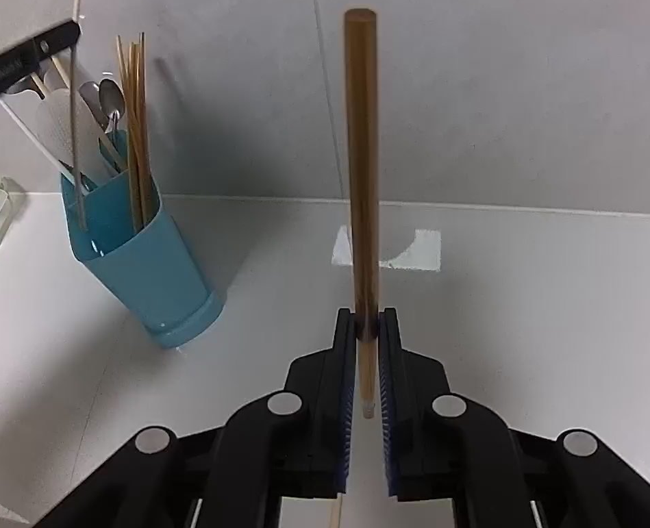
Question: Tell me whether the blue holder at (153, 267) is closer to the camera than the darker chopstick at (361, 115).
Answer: No.

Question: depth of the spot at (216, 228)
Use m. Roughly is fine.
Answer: 0.45 m.

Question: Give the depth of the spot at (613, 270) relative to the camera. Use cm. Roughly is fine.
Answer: 34 cm.

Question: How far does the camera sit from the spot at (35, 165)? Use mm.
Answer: 498 mm.

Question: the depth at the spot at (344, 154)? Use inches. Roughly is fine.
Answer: 15 in.

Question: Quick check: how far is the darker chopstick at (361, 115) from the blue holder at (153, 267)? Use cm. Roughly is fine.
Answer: 26 cm.

